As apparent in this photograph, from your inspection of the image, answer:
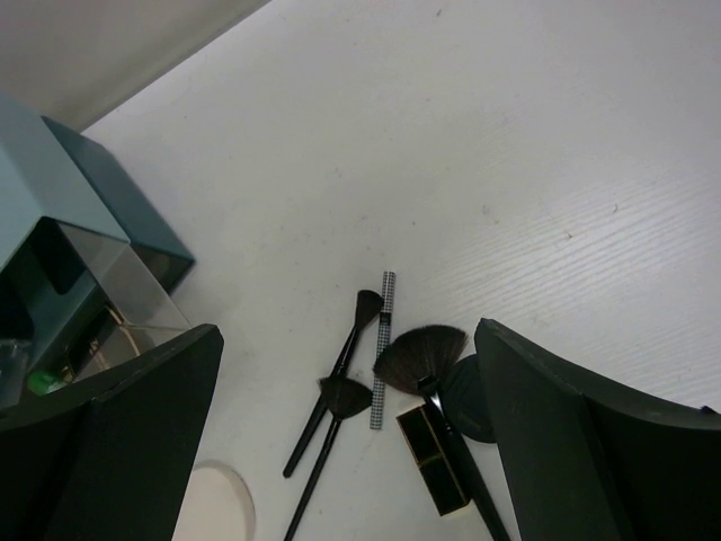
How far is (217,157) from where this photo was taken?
48.2cm

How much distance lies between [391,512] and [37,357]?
343 millimetres

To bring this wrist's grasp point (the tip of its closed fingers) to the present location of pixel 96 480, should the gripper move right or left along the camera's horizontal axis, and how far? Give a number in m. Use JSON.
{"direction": "left", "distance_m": 0.044}

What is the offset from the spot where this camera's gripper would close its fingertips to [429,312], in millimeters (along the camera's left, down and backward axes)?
(-60, 13, -215)

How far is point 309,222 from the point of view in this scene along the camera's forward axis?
423 millimetres

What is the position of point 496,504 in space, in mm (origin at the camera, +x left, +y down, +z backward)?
(-96, 166, -318)

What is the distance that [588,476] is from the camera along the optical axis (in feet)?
0.245

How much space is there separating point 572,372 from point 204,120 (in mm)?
503

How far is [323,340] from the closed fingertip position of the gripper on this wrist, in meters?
0.250

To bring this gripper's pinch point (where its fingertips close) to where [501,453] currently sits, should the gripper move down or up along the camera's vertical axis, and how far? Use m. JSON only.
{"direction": "down", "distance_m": 0.031}

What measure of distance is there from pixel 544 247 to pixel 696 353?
0.395 feet

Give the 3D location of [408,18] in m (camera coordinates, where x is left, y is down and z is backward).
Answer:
(-0.044, -0.247, -0.427)

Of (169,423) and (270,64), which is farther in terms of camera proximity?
(270,64)

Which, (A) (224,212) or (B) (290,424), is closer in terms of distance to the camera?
(B) (290,424)

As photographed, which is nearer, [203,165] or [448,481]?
[448,481]

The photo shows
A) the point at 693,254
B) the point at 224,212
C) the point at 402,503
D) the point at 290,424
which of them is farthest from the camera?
the point at 224,212

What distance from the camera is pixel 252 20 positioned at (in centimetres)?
50.4

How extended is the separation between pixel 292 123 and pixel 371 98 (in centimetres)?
8.6

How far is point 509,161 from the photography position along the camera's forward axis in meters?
0.364

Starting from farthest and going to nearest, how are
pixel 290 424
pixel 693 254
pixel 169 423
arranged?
1. pixel 290 424
2. pixel 693 254
3. pixel 169 423

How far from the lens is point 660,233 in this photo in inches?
12.35

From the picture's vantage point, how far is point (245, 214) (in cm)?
45.3

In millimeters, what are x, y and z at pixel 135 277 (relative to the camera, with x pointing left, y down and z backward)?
(180, 3, -351)

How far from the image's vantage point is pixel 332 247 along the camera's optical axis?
40.9 cm

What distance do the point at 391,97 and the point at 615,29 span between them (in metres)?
0.190

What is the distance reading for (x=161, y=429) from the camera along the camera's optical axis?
0.349ft

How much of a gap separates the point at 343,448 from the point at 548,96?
1.102 ft
